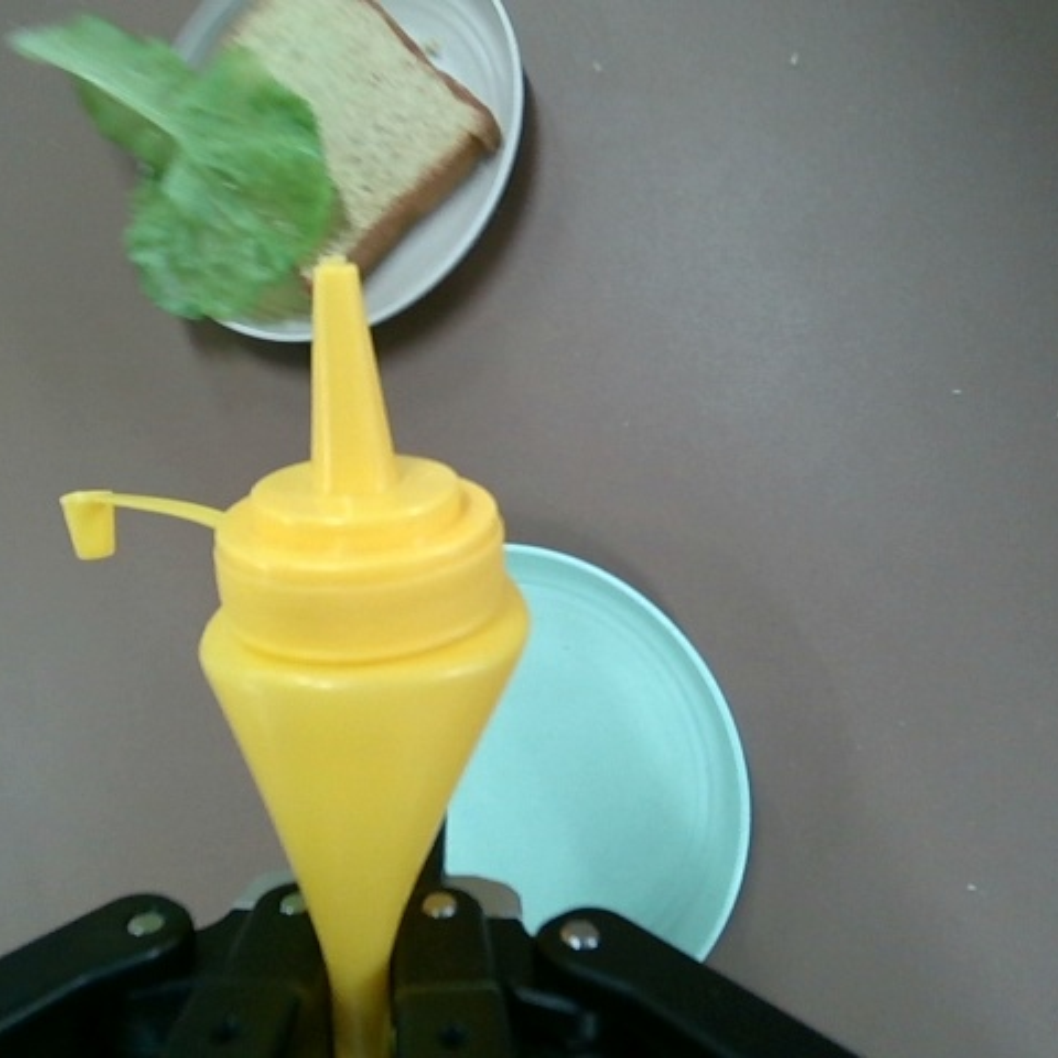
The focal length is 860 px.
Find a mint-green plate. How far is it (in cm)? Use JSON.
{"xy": [607, 792], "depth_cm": 34.5}
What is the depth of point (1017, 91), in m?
0.32
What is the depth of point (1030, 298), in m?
0.31
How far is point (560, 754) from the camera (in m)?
0.35
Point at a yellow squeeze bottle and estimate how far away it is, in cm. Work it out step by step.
Pixel: (366, 633)
Edges: (229, 723), (508, 580)
Size in pixels = √((508 − 229)² + (723 − 580)²) = 314 px
True size ≈ 3.9 cm
Distance = focal length × true size / size in pixels = 860 × 3.9 / 314 = 10.7 cm
